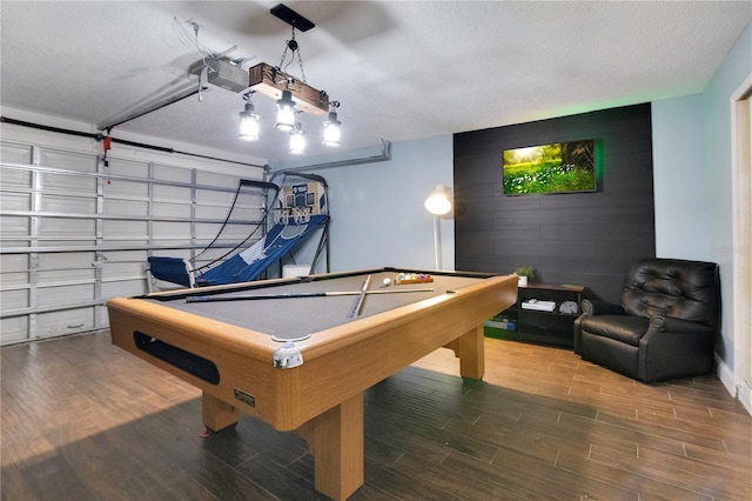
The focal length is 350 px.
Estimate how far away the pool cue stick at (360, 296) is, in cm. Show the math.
Opposite edges: (371, 274), (353, 318)
Actual size ≈ 24.7 cm
Size in the image = √((371 − 353)² + (318 − 274)²) = 48 px
Distance = focal length × actual size / size in the image = 350 × 24.7 / 48 = 180.1 cm
